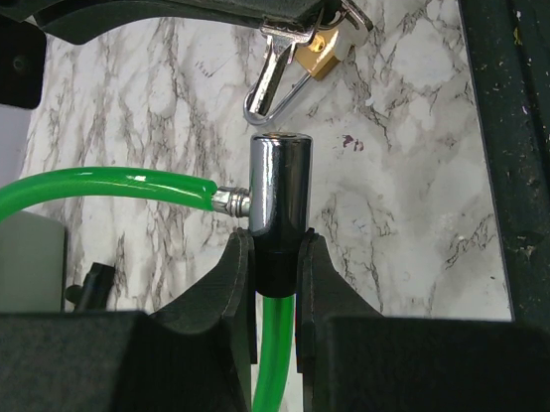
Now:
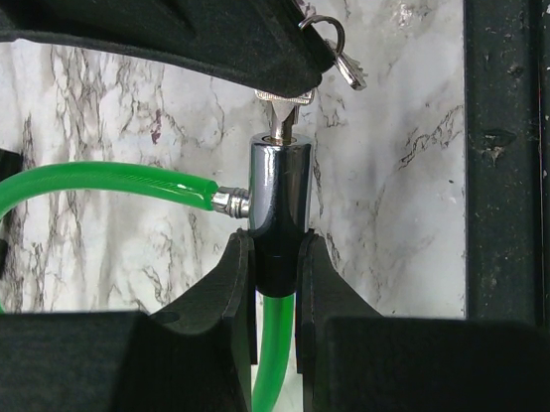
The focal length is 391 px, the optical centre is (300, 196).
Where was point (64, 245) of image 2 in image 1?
hidden
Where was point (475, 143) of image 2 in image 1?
[509, 244]
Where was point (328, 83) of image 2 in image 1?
[377, 200]
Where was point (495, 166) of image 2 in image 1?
[531, 262]
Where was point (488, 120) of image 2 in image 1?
[518, 224]
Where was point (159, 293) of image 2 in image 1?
hidden
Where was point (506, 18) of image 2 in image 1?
[518, 144]
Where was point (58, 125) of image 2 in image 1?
[147, 242]
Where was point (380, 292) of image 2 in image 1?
hidden
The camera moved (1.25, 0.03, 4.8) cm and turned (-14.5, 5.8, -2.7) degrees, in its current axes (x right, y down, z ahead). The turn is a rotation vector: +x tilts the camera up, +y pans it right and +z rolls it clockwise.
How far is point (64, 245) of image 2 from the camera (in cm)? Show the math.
Same point in image 1: hidden, so can't triangulate
Estimated depth ≈ 32.9 cm
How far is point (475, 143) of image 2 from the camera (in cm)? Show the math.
Same point in image 1: (509, 244)
Lens distortion: small
With the camera's turn undone = (509, 244) rotated by (14.5, -5.8, 2.7) degrees = (460, 153)
Shift in x = 460 - 475 = -15 px
Pixels from centre = 460 - 300 = 160 px
Depth = (focal length · move right - pixels from centre · move ahead) / shift = (391 · 1.25 - 160 · 4.8) / (-15) = (488.75 - 768) / (-15) = -279.25 / (-15) = 18.6 cm
